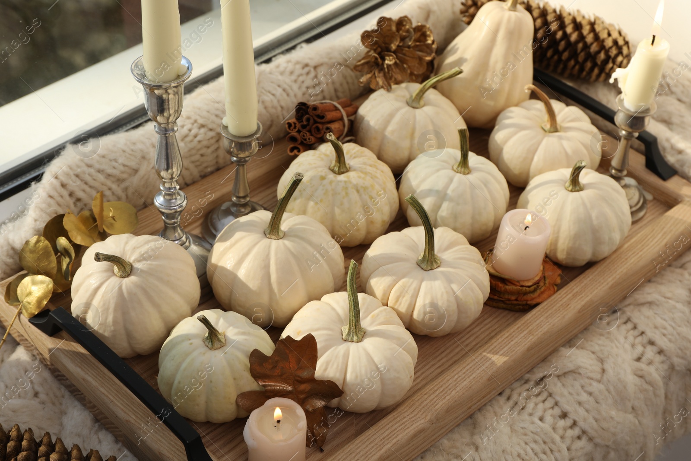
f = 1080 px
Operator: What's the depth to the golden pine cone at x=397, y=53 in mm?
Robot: 895 mm
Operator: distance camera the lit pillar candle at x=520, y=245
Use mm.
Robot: 763 mm
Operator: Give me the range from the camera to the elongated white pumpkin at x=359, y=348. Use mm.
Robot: 694 mm
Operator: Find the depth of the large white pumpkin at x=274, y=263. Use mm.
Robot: 732 mm
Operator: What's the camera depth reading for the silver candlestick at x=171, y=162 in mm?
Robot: 733 mm
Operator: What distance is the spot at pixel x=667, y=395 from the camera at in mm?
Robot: 793 mm
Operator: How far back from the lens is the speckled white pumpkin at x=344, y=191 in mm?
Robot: 791 mm
